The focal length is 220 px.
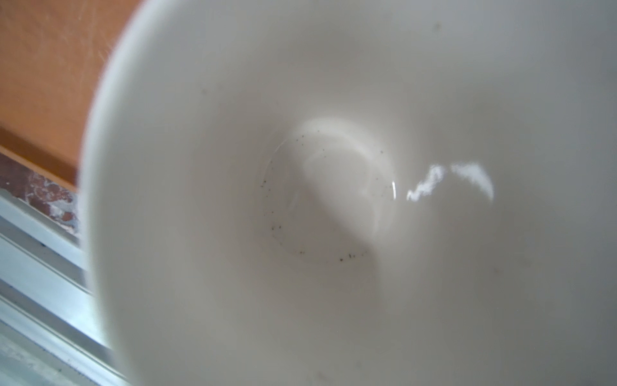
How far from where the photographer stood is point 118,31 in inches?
4.65

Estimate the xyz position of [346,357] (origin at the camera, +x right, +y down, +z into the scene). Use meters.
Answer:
(0.015, 0.048, 0.068)

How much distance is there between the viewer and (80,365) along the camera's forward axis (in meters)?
0.125

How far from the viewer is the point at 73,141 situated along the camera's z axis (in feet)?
0.393

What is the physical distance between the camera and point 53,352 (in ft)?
0.410

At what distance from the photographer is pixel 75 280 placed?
0.125 m

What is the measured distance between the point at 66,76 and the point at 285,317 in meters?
0.167

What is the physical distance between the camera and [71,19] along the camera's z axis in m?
0.119

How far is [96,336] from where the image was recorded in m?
0.125

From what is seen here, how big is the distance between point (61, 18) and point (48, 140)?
63 millimetres

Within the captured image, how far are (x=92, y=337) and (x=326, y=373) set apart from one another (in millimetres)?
152

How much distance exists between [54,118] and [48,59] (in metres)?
0.031

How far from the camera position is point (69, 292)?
12.5cm

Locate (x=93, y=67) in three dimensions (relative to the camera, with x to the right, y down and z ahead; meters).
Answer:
(-0.113, -0.065, 0.119)

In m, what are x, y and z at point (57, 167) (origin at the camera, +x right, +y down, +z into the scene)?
(-0.131, -0.014, 0.117)

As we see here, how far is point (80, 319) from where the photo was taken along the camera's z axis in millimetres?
125

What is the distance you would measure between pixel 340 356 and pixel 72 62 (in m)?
0.187

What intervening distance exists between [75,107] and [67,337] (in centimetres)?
12.3
